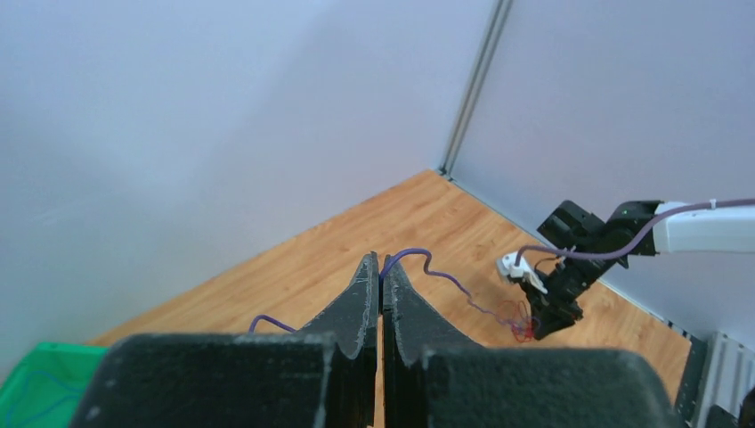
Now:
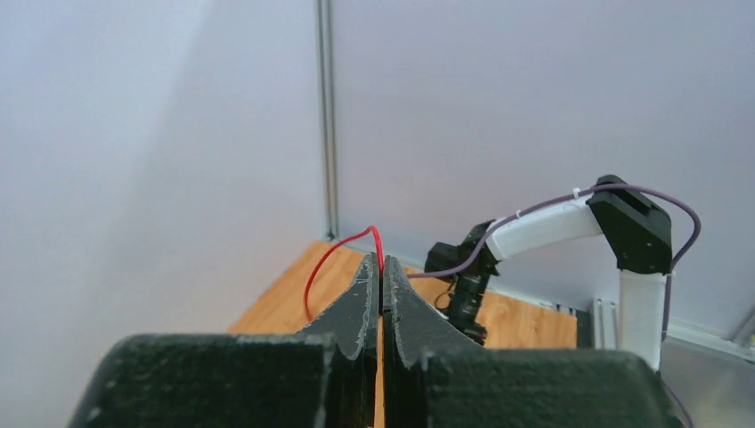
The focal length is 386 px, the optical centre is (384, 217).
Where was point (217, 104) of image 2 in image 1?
out of view
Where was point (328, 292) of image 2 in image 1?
[431, 219]
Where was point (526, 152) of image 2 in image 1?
[714, 139]
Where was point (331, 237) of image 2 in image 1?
[443, 172]
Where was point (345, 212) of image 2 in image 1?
[468, 153]
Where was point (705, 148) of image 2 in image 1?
out of view
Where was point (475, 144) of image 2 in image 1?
[652, 114]
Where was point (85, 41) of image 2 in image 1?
out of view
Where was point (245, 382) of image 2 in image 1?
on the gripper
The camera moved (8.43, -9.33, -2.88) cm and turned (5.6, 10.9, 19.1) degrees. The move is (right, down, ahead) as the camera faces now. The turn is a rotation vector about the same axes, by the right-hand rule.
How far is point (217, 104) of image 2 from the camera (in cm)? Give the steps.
Match in image 1: out of view, so can't triangulate
Depth ~ 66.4 cm
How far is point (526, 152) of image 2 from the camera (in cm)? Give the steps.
Match in image 1: (714, 139)
Lens distortion: small
Without the rotation = (714, 139) rotated by (-5.6, -10.9, -19.1) degrees = (569, 106)
Parallax in y = 106 - 152 = -46 px
Pixels from centre = 106 - 217 = -111 px
Depth = (focal length * move down - pixels from centre * move ahead) / parallax = (386 * (-9.33) - (-111) * (-2.88)) / (-46) = (-3601.38 - 319.68) / (-46) = -3921.06 / (-46) = 85.2 cm
